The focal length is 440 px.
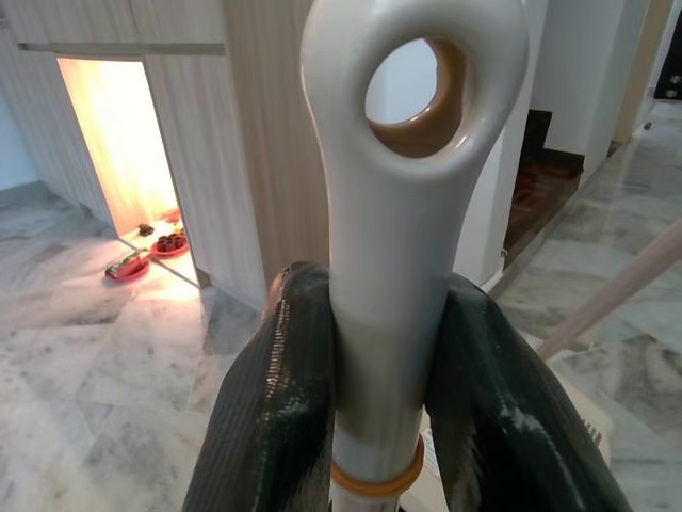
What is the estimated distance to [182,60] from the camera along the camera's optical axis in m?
0.97

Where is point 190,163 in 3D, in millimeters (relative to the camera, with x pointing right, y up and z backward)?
(-407, 235, -1140)

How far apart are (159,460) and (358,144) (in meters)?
1.02

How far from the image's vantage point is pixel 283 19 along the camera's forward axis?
3.076 ft

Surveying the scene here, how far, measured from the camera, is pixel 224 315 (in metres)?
1.30

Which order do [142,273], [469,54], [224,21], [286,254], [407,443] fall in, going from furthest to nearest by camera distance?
[142,273] → [286,254] → [224,21] → [407,443] → [469,54]

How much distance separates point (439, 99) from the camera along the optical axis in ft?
0.23

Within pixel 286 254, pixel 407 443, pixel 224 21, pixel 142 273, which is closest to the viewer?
pixel 407 443

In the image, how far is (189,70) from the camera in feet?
3.20

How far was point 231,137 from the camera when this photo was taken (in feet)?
3.18

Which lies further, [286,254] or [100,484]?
[286,254]

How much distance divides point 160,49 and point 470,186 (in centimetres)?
116.3

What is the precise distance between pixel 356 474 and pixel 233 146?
96.0 centimetres

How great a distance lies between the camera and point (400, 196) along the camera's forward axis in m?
0.06

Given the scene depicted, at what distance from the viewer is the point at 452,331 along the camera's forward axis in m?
0.07

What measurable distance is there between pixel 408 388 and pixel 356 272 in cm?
2.7

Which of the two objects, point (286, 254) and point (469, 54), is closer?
point (469, 54)

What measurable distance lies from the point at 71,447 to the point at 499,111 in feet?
3.73

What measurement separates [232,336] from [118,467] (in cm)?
41.9

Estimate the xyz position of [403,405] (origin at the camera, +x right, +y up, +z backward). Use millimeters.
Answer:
(11, -29, -83)

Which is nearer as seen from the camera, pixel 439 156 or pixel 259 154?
pixel 439 156

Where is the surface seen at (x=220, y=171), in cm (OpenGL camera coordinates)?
(-30.5, 20.0, -106.0)

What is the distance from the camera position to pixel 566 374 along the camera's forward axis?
106.2cm
